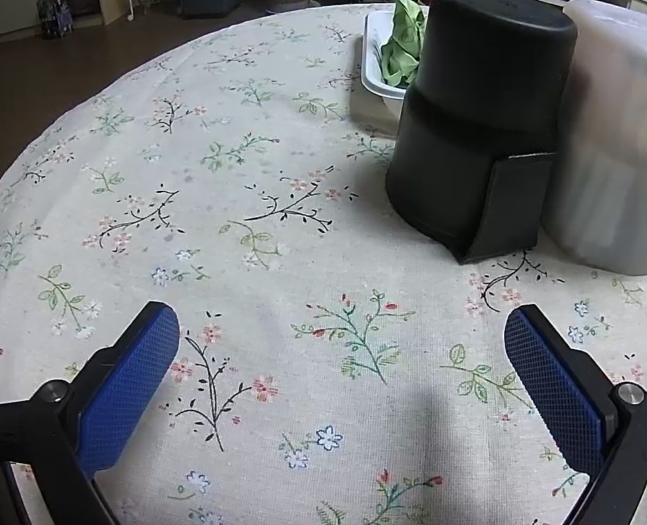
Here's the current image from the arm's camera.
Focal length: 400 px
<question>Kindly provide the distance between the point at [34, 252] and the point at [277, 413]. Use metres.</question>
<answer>Approximately 0.160 metres.</answer>
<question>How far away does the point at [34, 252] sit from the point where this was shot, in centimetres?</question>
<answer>Approximately 18.1 centimetres.</answer>
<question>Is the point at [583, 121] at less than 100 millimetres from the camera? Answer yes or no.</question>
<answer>No.</answer>
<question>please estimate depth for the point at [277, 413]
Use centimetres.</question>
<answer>Approximately 14.3 centimetres.</answer>
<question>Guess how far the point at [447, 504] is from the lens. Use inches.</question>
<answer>Approximately 4.7 inches.</answer>
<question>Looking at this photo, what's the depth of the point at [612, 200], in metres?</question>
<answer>Approximately 0.149 metres.</answer>
